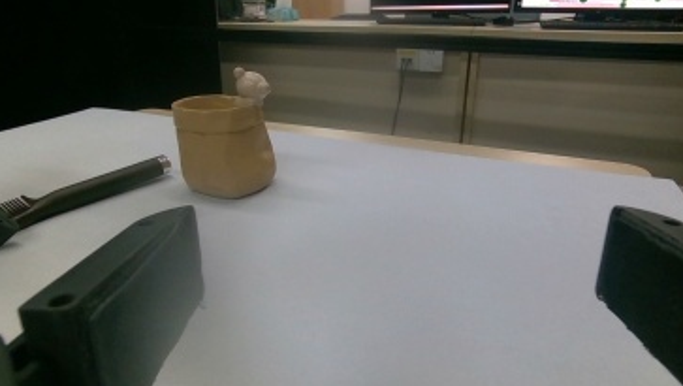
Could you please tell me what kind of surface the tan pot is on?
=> A white tabletop
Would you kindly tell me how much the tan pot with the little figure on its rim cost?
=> I can't tell its price
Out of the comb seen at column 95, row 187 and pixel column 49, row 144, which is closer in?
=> the comb seen at column 95, row 187
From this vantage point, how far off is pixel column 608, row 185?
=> ~36.8 cm
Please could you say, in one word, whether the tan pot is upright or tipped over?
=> Upright
